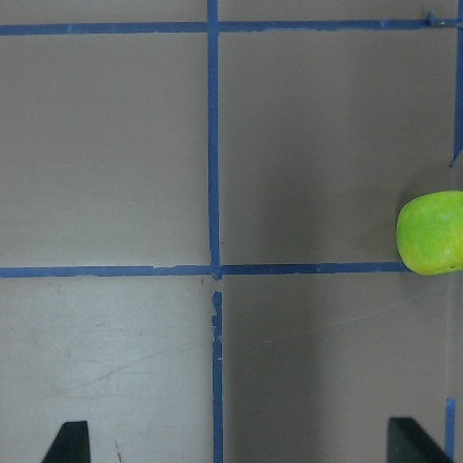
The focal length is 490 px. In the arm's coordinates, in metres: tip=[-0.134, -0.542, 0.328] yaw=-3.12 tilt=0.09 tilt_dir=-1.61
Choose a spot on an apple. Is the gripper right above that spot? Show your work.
Apple: pixel (445, 228)
Spot straight below the gripper: (211, 301)
Offset right in the image ≈ 0.204 m
Offset up in the image ≈ 0.068 m
Image right, in the arm's axes = (cos(yaw), sin(yaw)) = (cos(-3.12), sin(-3.12)) = (-1.000, -0.022)
Image up, in the arm's axes = (-sin(yaw), cos(yaw)) = (0.022, -1.000)
Move = offset right × image right + offset up × image up = 0.204 × (-1.000, -0.022) + 0.068 × (0.022, -1.000) = (-0.203, -0.072) m
Goal = tip + move = (-0.134, -0.542) + (-0.203, -0.072) = (-0.337, -0.614) m
Length of the move = √((-0.203)² + (-0.072)²) = 0.215 m
Lined up (within 0.02 m)? 0.215 ≥ 0.02, so no
